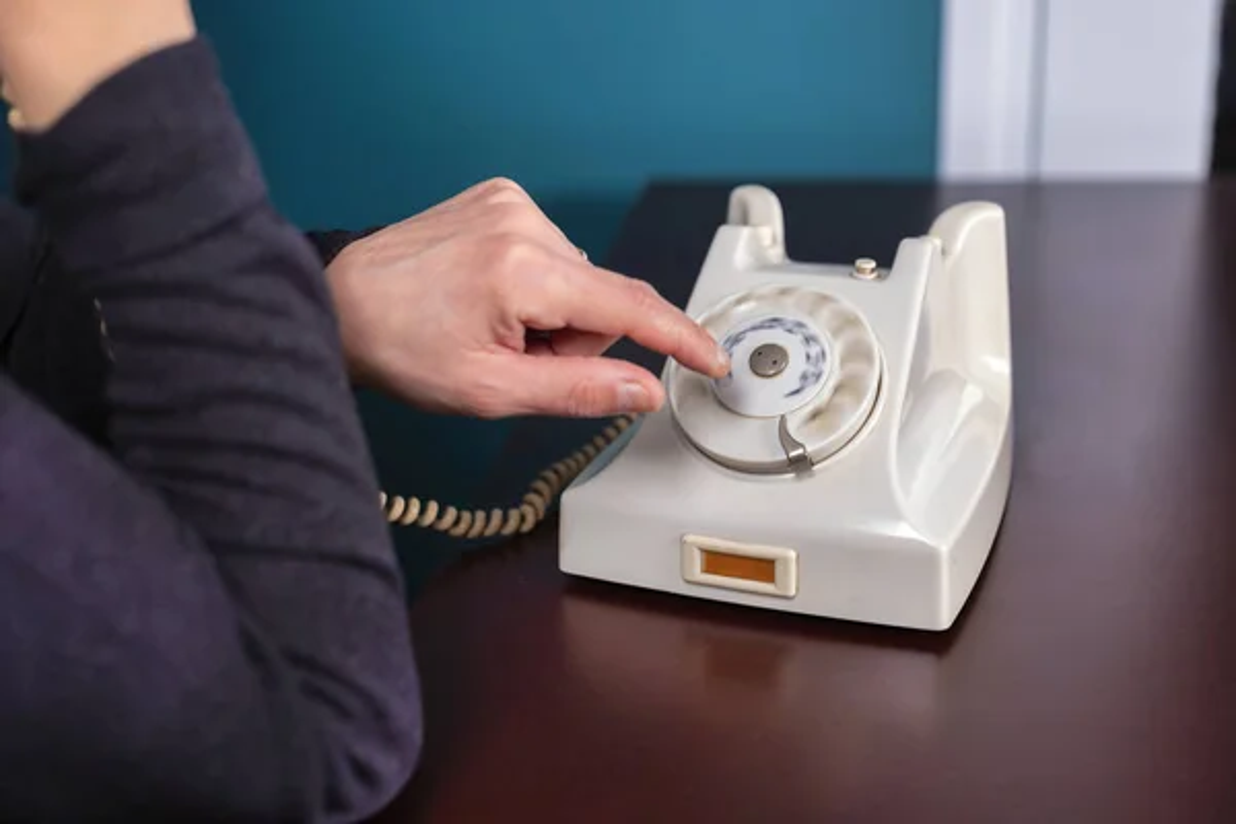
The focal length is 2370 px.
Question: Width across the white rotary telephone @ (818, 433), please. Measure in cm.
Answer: 18.9 centimeters

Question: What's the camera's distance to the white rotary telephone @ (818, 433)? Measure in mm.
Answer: 1048 millimeters

